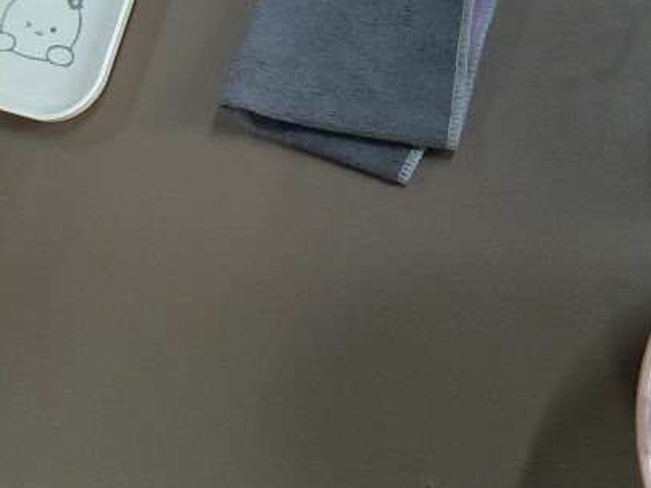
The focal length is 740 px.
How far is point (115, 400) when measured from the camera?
1.287 ft

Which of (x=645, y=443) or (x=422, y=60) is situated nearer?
(x=645, y=443)

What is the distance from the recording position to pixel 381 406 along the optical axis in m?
0.367

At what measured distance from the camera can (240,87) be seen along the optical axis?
38.6 centimetres

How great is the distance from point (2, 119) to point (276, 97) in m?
0.171

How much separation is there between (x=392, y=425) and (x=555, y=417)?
7.7cm

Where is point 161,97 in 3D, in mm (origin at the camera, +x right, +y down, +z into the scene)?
(-91, -82, 417)

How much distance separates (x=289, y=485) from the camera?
0.369 metres

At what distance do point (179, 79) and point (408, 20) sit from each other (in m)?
0.129

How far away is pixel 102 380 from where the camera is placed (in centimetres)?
39.5

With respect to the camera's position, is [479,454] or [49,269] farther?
[49,269]

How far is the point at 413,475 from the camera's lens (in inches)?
14.13

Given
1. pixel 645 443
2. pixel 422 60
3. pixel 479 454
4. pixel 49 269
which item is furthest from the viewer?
pixel 49 269

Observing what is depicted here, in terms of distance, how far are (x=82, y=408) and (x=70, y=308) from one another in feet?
0.181

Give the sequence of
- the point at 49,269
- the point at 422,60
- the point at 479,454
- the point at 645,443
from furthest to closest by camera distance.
the point at 49,269 → the point at 422,60 → the point at 479,454 → the point at 645,443

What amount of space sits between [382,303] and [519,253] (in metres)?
0.071

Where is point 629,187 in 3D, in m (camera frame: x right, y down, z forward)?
(0.145, -0.027, 0.364)

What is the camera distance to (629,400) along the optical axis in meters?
0.348

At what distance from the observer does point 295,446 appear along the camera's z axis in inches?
14.61

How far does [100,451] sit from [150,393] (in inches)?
1.63

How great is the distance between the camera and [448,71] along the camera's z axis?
378mm

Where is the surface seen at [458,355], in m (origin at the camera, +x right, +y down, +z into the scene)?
(0.065, 0.054, 0.365)

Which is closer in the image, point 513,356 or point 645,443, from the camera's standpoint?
point 645,443
